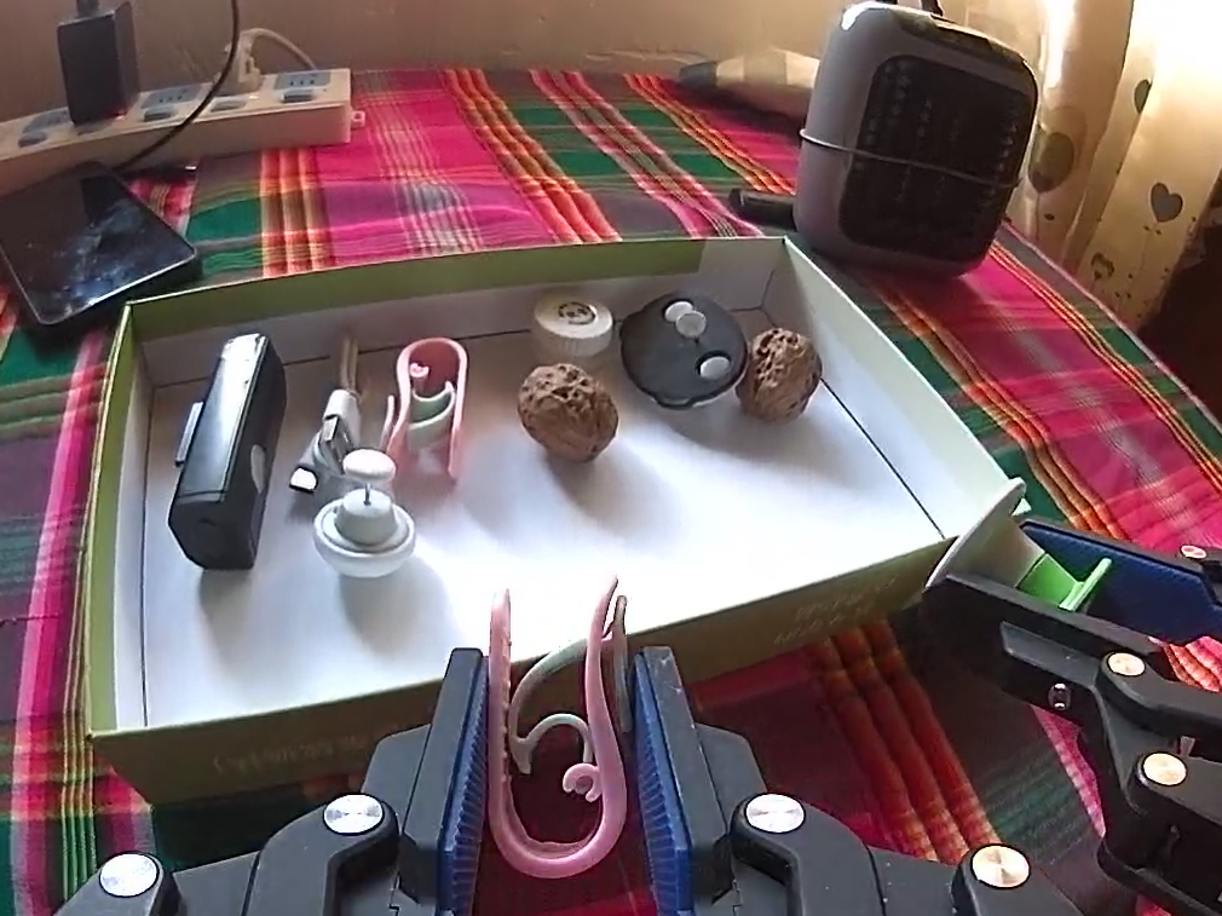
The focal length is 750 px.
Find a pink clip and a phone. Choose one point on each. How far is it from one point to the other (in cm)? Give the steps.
Pink clip: pixel (427, 409), depth ≈ 21.5 cm
Phone: pixel (78, 246), depth ≈ 26.7 cm
Offset across the image ≈ 19.2 cm
Depth offset = 26.7 − 21.5 = 5.2 cm
Distance = √(offset across the image² + depth offset²) = √(19.2² + 5.2²) = 19.9 cm
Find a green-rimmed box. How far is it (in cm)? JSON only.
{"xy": [750, 540], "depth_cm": 21.2}
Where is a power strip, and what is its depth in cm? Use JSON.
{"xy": [293, 109], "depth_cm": 35.3}
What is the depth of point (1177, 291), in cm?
74.6
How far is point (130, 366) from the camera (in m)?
0.195
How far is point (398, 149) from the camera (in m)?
0.378
